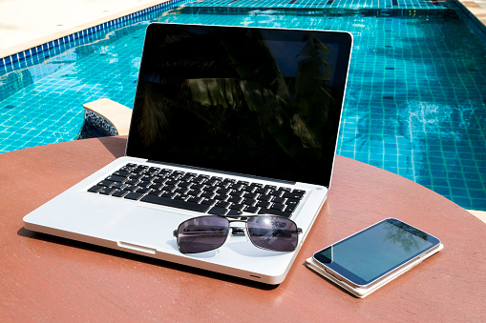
How wide is the laptop at <216, 146> from the gripper's point of view? Tell me briefly.

Looks like 340mm.

What's the minimum gripper opening that fits around the smartphone at <374, 255>? Tell me briefly.

About 65mm, judging by the image.

Length of the spacebar key at <176, 203>? Tell me briefly.

My estimate is 83mm.

What's the z-distance of the smartphone at <374, 255> from the camera? Tell me briefly.

The smartphone at <374, 255> sits about 746mm away.

What is the longest dimension of the smartphone at <374, 255>? Tell me briefly.

Somewhere around 137mm.

How far away does the laptop keyboard at <199, 191> sit from the point where this was shot? Tell me briefly.

It's about 864mm away.

how long the sunglasses at <221, 229> in real life
Tell me briefly.

It comes to about 141mm.

